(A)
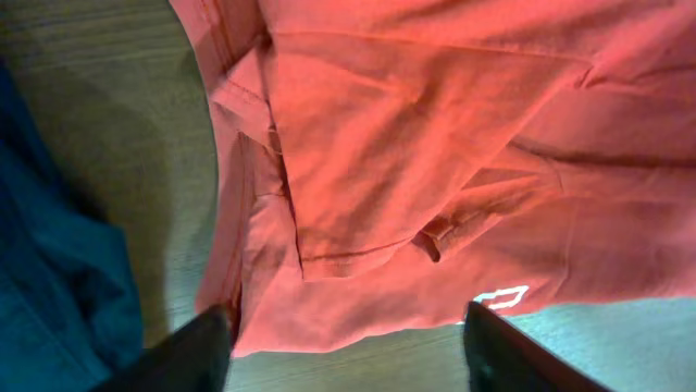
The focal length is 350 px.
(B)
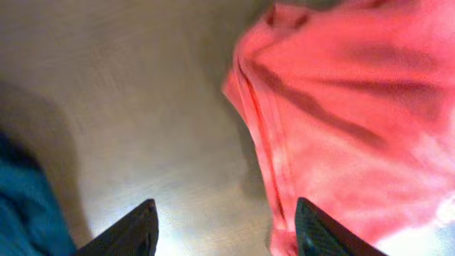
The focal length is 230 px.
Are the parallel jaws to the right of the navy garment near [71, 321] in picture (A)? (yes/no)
Yes
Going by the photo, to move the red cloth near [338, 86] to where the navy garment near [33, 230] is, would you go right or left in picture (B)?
Left
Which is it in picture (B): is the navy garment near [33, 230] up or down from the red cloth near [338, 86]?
Down
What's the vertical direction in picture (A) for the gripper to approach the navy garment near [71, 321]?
Down
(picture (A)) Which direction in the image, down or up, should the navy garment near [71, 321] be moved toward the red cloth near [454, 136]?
Up
